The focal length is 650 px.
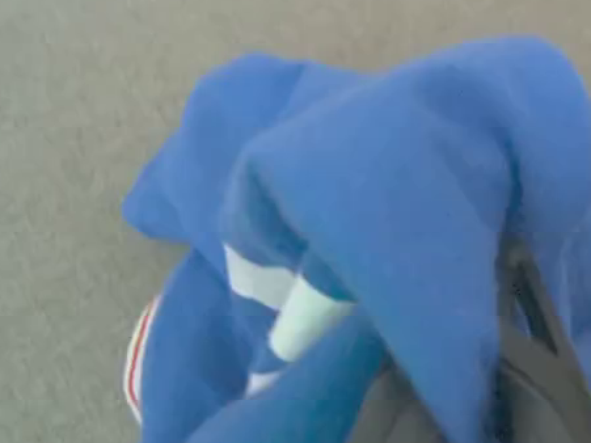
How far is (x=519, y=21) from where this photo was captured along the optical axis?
13.03 inches

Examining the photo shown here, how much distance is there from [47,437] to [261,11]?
201 millimetres

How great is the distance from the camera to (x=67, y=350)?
0.819 feet

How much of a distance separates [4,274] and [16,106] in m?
0.076

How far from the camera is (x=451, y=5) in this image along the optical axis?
335 mm

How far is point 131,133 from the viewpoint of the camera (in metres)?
0.293

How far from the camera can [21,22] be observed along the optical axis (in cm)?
33.0

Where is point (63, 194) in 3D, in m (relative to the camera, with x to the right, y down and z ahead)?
(-0.083, -0.011, 0.279)

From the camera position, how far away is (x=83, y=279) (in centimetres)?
26.2

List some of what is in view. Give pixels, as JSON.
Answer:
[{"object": "garment", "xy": [400, 194]}]

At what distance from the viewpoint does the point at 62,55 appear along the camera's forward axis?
0.318 metres

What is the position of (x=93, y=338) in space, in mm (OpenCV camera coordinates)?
(-64, 39, 251)

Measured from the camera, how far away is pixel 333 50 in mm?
315

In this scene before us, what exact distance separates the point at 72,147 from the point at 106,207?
3.3 centimetres

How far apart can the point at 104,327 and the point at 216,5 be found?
16.3cm
